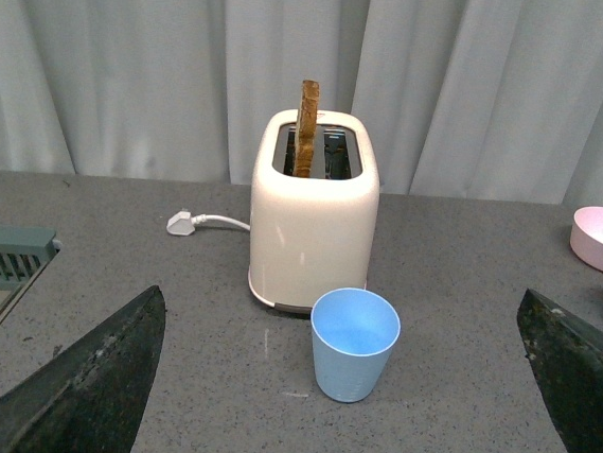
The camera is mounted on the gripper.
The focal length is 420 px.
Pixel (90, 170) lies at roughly 734 mm from the camera.
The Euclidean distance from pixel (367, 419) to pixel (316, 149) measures 274 mm.
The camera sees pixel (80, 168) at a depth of 732 mm.
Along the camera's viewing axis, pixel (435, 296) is 518 mm out.
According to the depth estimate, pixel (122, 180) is 718 mm from the camera.
